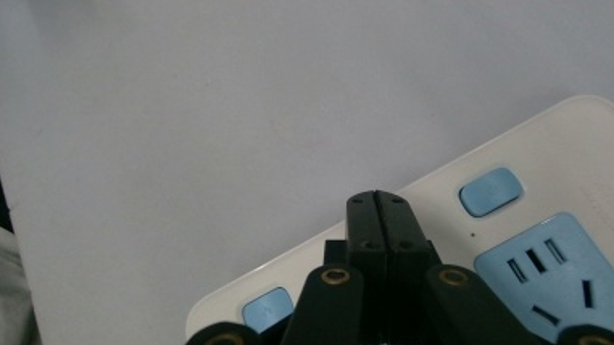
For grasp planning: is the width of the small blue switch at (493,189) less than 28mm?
yep

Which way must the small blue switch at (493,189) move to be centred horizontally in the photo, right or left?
left

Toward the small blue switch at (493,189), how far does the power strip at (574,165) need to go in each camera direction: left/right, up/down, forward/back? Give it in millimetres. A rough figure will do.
left 24, down 8 and forward 3

